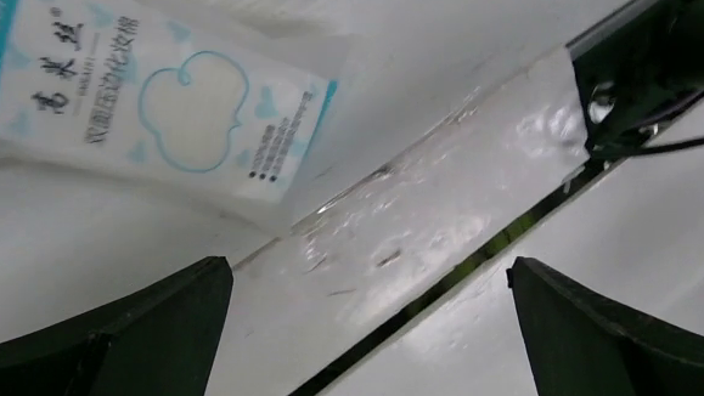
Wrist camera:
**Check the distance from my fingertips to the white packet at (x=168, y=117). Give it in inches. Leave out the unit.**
4

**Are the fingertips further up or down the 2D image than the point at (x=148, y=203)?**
down

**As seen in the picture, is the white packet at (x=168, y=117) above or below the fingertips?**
above

